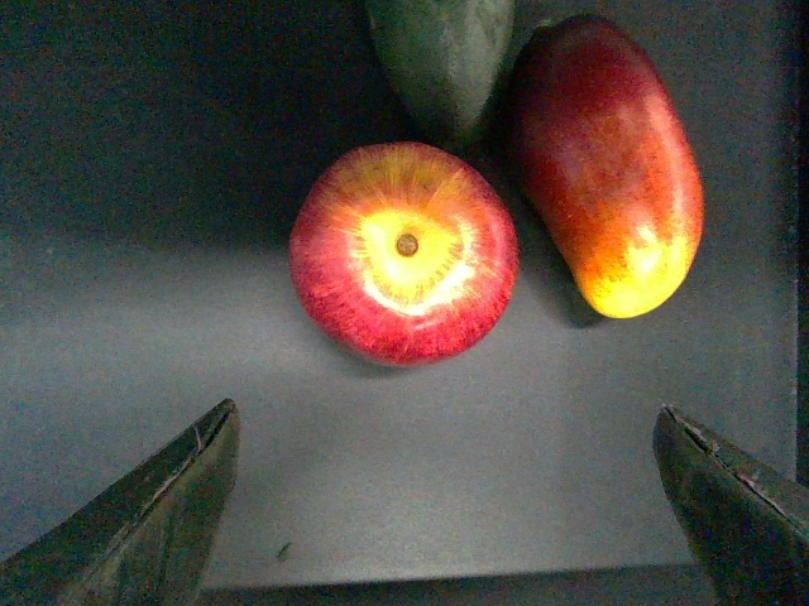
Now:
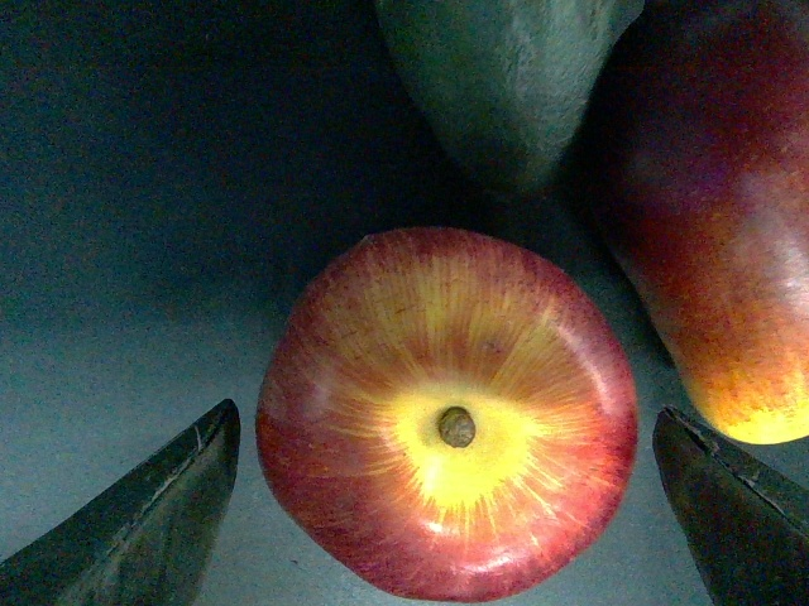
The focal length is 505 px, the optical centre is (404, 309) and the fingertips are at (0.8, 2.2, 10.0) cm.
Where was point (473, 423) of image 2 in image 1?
[417, 242]
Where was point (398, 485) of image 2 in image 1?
[372, 266]
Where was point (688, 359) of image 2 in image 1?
[570, 253]
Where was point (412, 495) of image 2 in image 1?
[380, 274]
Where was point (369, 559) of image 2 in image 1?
[354, 315]
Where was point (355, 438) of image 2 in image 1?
[347, 235]
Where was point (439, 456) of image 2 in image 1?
[396, 260]
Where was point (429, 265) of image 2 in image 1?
[392, 148]
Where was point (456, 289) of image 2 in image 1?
[406, 158]
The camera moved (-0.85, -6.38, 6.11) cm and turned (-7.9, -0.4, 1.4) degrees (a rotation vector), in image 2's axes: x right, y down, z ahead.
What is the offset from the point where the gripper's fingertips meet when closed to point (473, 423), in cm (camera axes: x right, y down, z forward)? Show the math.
In image 1: (417, 242)
Lens distortion: small
Without the rotation = (417, 242) rotated by (7.9, 0.4, -1.4) degrees = (418, 169)
Shift in y = 169 - 423 = -254 px
Pixels from centre = 169 - 309 = -140 px
Depth = (focal length × move down - pixels from centre × move ahead) / shift = (505 × (-6.38) - (-140) × 6.11) / (-254) = (-3221.9 - (-855.4)) / (-254) = -2366.5 / (-254) = 9.3 cm
Right of the camera = (x - centre x) × depth / focal length = (473 - 404) × 9.3 / 505 = 1.3 cm
Down from the camera = (y - centre y) × depth / focal length = (423 - 309) × 9.3 / 505 = 2.1 cm
From the fingertips = (right, down, depth) - fingertips = (1.3, 2.1, 9.3) - (0.8, 2.2, 10.0) = (0.5, -0.1, -0.7) cm
Between the fingers? yes
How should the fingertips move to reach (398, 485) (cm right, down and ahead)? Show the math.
In image 1: (372, 266)
Lens distortion: small
Without the rotation = (372, 266) rotated by (7.9, 0.4, -1.4) degrees = (373, 195)
Shift in y = 195 - 485 = -290 px
Pixels from centre = 195 - 309 = -114 px
Depth = (focal length × move down - pixels from centre × move ahead) / shift = (505 × (-6.38) - (-114) × 6.11) / (-290) = (-3221.9 - (-696.54)) / (-290) = -2525.36 / (-290) = 8.7 cm
Right of the camera = (x - centre x) × depth / focal length = (398 - 404) × 8.7 / 505 = -0.1 cm
Down from the camera = (y - centre y) × depth / focal length = (485 - 309) × 8.7 / 505 = 3.0 cm
From the fingertips = (right, down, depth) - fingertips = (-0.1, 3.0, 8.7) - (0.8, 2.2, 10.0) = (-0.9, 0.8, -1.3) cm
Between the fingers? yes
